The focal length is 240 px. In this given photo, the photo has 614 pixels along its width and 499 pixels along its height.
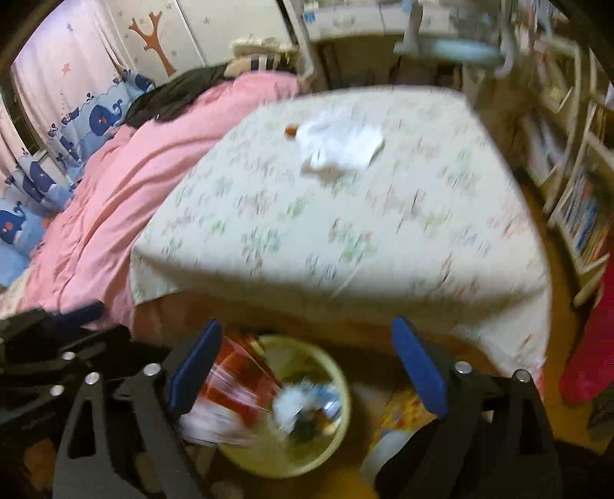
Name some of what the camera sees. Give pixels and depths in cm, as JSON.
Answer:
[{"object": "white crumpled paper", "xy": [338, 146], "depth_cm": 31.1}]

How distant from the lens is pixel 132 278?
0.28 m

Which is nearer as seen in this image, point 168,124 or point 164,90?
point 168,124

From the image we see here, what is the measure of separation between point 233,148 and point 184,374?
1.456ft

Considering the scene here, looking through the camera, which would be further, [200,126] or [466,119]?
[200,126]

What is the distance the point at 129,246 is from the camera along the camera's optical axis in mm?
298

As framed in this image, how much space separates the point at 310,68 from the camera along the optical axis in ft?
3.12

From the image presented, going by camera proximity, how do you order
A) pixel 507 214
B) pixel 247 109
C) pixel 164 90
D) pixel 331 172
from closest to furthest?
pixel 507 214
pixel 331 172
pixel 247 109
pixel 164 90

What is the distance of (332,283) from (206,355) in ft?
0.39

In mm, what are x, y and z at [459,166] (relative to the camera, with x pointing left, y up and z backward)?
(-184, 110, -226)

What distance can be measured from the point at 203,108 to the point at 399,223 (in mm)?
741

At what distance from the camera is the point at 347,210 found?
22.9 cm

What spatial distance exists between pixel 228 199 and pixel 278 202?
3.29 inches

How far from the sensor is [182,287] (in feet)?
0.88

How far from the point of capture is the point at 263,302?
22.5 cm

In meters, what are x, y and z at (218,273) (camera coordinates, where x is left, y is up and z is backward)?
(0.089, -0.015, -0.226)

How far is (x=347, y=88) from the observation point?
49.36 inches

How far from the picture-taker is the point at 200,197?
326 millimetres
